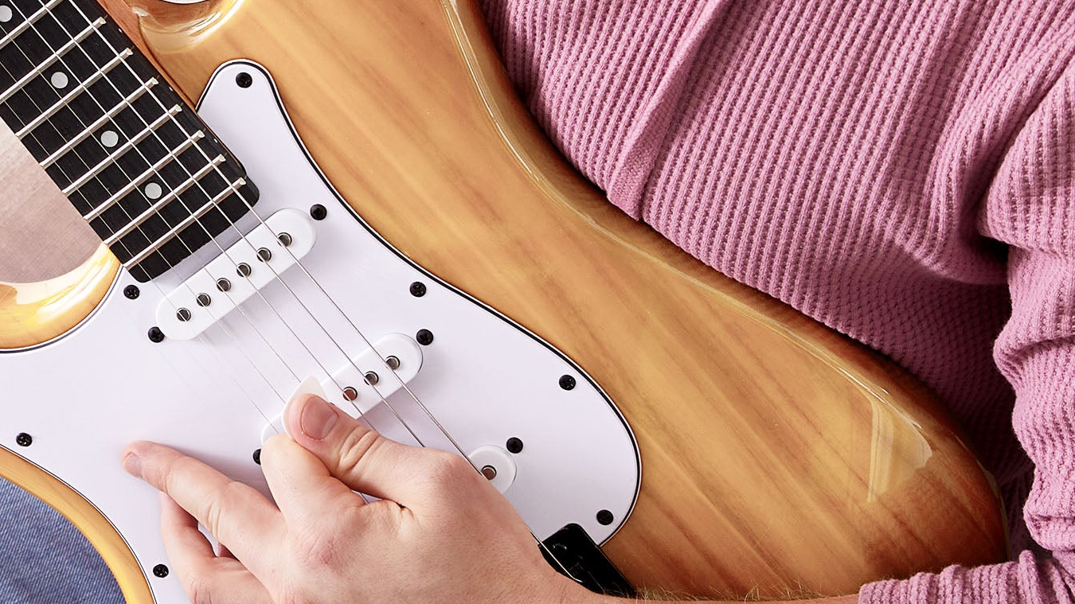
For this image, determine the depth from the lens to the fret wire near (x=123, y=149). 24.4in.
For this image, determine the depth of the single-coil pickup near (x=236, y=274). 24.9in.
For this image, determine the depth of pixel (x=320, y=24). 24.4in.
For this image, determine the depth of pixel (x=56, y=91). 24.3in.
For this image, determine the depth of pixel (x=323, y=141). 24.7in.
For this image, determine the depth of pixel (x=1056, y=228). 22.0in.
